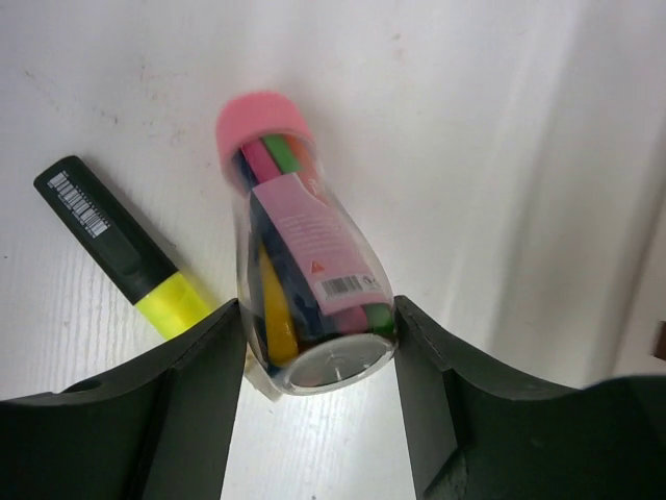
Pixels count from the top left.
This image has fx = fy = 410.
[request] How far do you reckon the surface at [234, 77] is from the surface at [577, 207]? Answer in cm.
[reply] 20.3 centimetres
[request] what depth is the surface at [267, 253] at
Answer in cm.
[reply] 12.8 centimetres
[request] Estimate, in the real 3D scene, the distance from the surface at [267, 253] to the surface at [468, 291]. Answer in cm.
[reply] 14.5 centimetres
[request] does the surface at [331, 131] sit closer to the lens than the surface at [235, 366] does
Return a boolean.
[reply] false
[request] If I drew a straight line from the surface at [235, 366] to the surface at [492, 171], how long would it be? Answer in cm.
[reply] 17.5 centimetres
